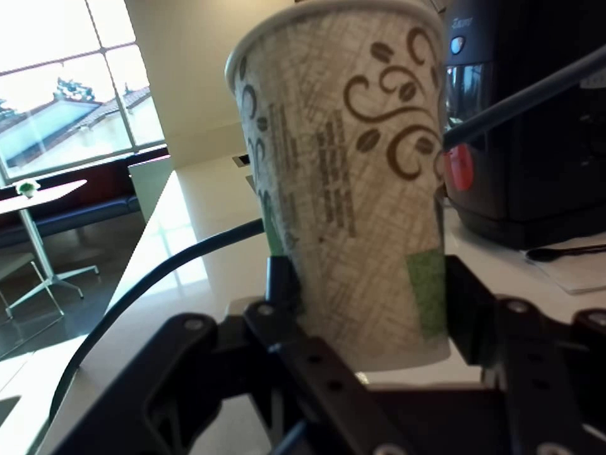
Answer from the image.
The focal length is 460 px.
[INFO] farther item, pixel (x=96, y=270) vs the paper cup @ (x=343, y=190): pixel (x=96, y=270)
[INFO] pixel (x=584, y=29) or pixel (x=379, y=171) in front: pixel (x=379, y=171)
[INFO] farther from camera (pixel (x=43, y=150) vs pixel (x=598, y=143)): pixel (x=43, y=150)
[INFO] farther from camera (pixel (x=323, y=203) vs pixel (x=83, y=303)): pixel (x=83, y=303)
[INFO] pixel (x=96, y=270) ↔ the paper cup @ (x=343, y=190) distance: 328 centimetres
